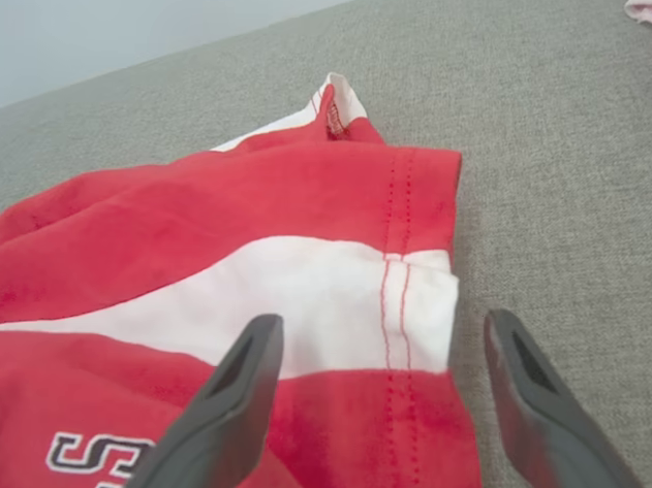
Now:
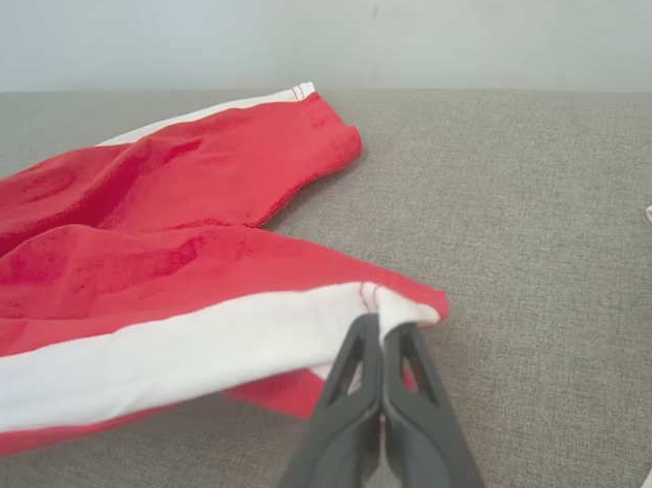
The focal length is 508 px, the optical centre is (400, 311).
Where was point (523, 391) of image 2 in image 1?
[552, 205]
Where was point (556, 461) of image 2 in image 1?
[620, 262]
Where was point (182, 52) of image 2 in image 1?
[76, 56]
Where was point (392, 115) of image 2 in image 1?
[313, 20]
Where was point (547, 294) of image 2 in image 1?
[544, 110]
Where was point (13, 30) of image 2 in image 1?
out of view
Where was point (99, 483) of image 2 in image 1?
hidden
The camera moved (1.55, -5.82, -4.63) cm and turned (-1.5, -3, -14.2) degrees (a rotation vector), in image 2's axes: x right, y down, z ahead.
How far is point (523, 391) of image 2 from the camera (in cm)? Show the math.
Same point in image 1: (552, 205)
Lens distortion: small
With the camera's turn undone = (552, 205) rotated by (1.5, 3, 14.2) degrees = (606, 234)
Shift in y = 234 − 391 = -157 px
Pixels from centre = 234 − 311 = -77 px
Depth = (focal length × move down − pixels from centre × move ahead) / shift = (508 × (-5.82) − (-77) × (-4.63)) / (-157) = (-2956.56 − 356.51) / (-157) = -3313.07 / (-157) = 21.1 cm
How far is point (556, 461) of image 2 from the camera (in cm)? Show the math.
Same point in image 1: (620, 262)
Lens distortion: small
With the camera's turn undone = (620, 262) rotated by (1.5, 3, 14.2) degrees = (660, 308)
Shift in y = 308 − 461 = -153 px
Pixels from centre = 308 − 311 = -3 px
Depth = (focal length × move down − pixels from centre × move ahead) / shift = (508 × (-5.82) − (-3) × (-4.63)) / (-153) = (-2956.56 − 13.89) / (-153) = -2970.45 / (-153) = 19.4 cm
